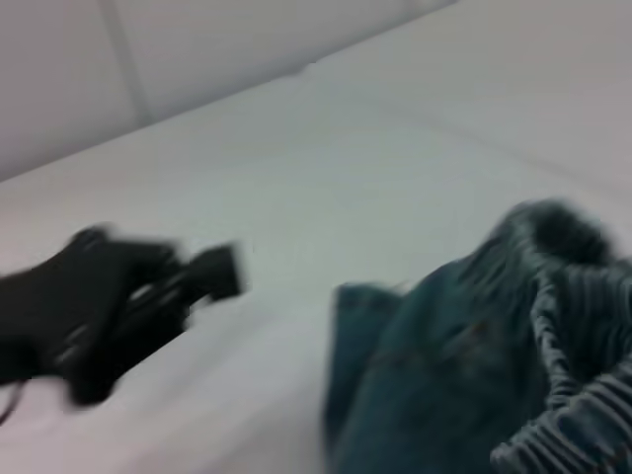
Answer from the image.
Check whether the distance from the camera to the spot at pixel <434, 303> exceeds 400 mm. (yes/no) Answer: No.
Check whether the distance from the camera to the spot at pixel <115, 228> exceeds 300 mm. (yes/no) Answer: Yes.
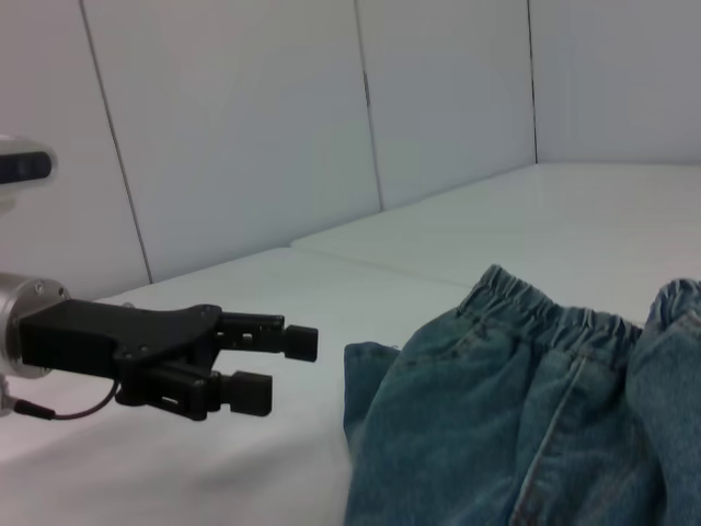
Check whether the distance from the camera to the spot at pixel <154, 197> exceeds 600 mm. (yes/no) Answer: Yes.
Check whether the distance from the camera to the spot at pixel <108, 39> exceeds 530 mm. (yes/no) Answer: Yes.
